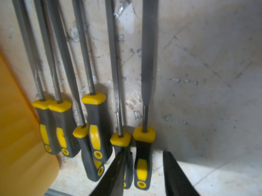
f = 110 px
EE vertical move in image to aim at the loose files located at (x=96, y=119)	up
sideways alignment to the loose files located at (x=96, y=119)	left 3.9 cm
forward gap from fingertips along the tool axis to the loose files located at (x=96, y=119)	0.7 cm
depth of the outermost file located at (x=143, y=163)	8.8 cm
